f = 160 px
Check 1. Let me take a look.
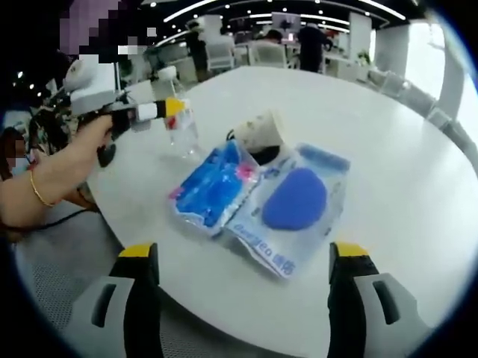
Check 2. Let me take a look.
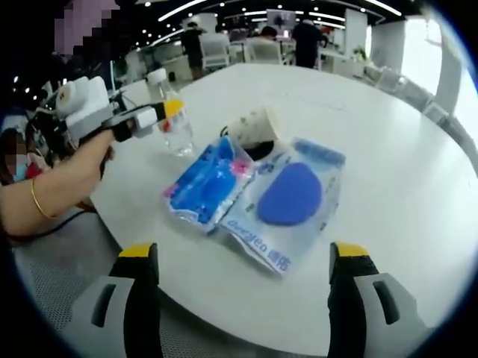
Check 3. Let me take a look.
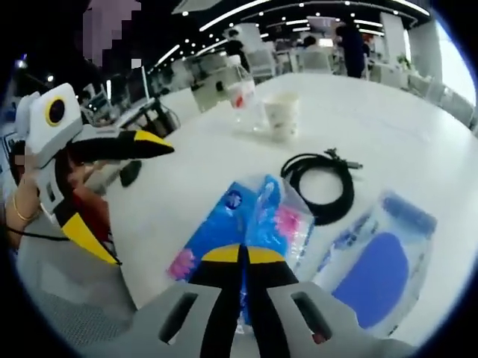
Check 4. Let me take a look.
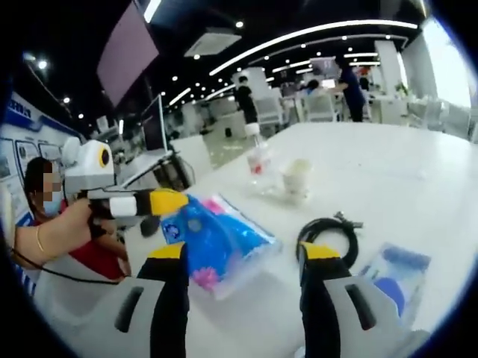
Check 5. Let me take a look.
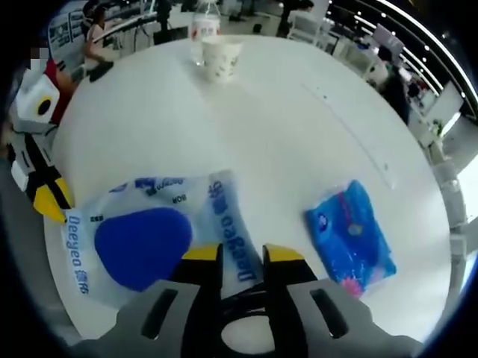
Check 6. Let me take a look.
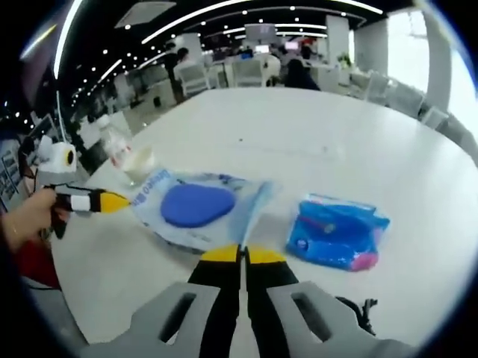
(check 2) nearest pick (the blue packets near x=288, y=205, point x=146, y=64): the blue packets near x=288, y=205
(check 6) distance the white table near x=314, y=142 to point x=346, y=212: 21.8 cm
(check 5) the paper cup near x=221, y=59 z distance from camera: 20.1 cm
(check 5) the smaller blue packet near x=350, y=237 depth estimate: 13.1 cm
